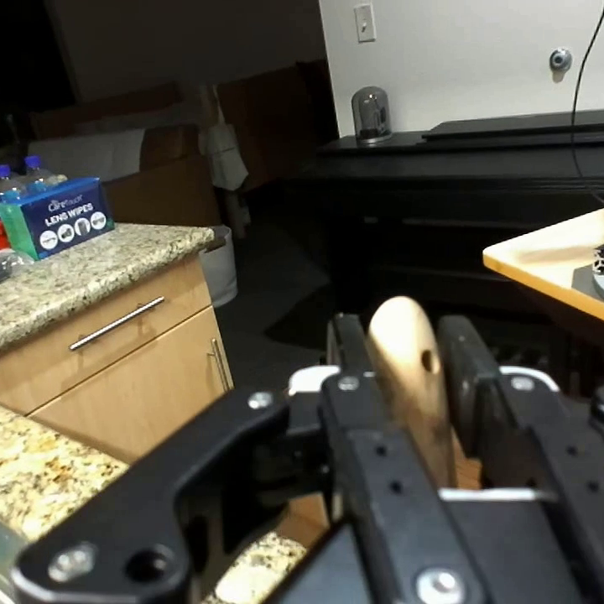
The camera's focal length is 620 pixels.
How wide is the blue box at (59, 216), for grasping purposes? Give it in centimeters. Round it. I'd estimate 12 cm.
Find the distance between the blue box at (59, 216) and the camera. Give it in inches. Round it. Its depth is about 48 in.
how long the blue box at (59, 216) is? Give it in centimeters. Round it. I make the blue box at (59, 216) about 20 cm.
